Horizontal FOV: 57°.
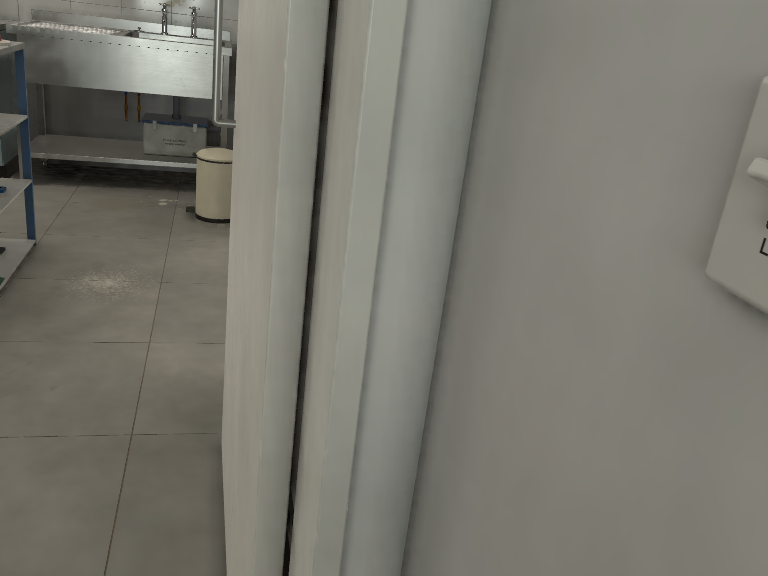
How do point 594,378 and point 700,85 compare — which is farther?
point 594,378

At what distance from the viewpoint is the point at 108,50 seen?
3.997m

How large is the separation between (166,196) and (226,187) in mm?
643

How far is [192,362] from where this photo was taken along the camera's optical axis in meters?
2.449

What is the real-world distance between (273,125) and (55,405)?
1.667m

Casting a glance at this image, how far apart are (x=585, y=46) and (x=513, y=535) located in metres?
0.327

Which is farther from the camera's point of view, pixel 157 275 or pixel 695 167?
pixel 157 275

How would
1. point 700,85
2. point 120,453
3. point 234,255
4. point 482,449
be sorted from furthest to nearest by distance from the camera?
point 120,453
point 234,255
point 482,449
point 700,85

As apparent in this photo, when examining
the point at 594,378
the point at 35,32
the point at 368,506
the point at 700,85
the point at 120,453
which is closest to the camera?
the point at 700,85

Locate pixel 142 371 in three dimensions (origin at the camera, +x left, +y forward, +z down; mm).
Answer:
(800, 2353, 277)

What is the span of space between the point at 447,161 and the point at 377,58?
106 millimetres

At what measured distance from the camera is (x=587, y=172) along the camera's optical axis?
41.3 cm

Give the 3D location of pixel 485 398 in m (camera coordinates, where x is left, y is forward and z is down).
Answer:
(-0.079, 0.554, 0.086)

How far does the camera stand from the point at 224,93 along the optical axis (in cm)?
423.0

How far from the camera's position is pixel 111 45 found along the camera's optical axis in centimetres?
399.1

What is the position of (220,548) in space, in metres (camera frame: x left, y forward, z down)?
(0.379, 1.647, 0.604)

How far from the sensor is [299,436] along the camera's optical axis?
64.35 inches

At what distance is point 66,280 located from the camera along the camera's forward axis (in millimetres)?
2974

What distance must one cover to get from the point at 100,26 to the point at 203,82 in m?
0.907

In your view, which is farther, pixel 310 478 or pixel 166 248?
pixel 166 248

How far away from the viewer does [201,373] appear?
2386 millimetres

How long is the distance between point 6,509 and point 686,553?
175.8 cm

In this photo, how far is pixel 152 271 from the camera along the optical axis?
317.8 cm
